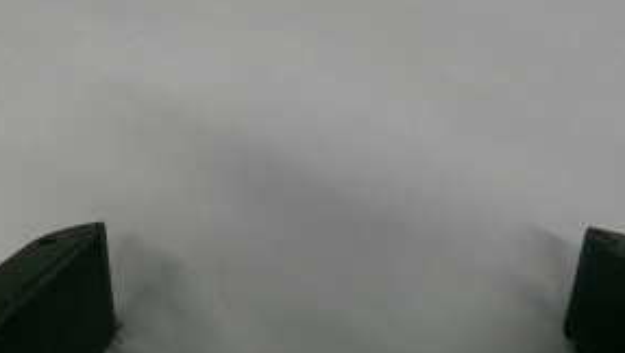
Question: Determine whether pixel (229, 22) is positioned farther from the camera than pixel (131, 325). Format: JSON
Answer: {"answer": true}

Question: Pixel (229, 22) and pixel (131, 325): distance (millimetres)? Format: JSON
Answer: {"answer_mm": 90}

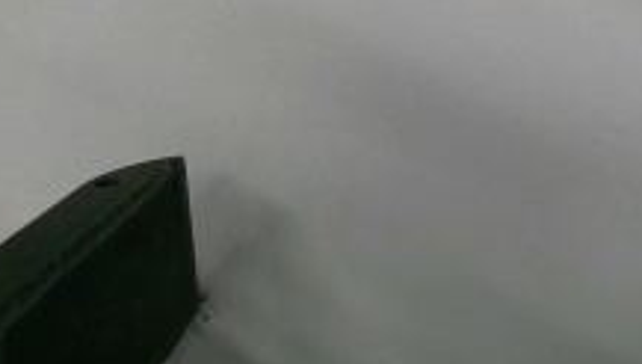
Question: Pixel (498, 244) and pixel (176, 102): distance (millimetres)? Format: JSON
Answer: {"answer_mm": 66}

